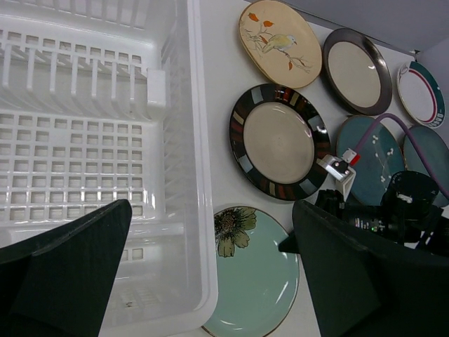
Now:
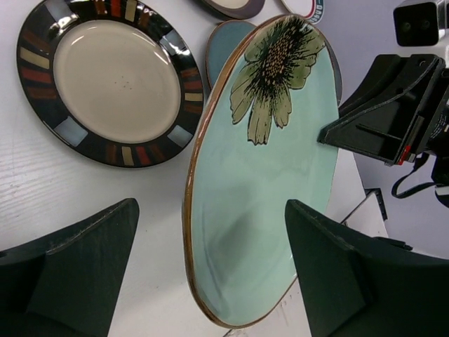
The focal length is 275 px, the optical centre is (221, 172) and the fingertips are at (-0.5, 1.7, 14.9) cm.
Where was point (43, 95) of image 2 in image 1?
[236, 138]
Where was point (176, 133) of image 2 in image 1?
[305, 183]
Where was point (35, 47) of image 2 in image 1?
[240, 112]
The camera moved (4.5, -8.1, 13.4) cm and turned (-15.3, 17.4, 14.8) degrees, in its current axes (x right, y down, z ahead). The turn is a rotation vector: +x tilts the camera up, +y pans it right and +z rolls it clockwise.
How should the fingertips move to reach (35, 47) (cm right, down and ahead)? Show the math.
Match in image 1: (240, 112)
Lens distortion: small
Without the rotation = (240, 112) rotated by (15.3, -17.4, -14.8) degrees = (124, 33)
Parallax in x = 124 - 35 = 89 px
Pixels from centre = 124 - 221 = -97 px
Depth = (focal length × move right - pixels from centre × move ahead) / parallax = (275 × 4.5 - (-97) × 13.4) / 89 = (1237.5 - (-1299.8)) / 89 = 2537.3 / 89 = 28.5 cm
Right of the camera ≈ -19.6 cm
Down from the camera ≈ -13.2 cm
From the fingertips = (right, down, depth) - fingertips = (-19.6, -13.2, 28.5) - (-0.5, 1.7, 14.9) = (-19.1, -14.9, 13.6) cm
Between the fingers? no
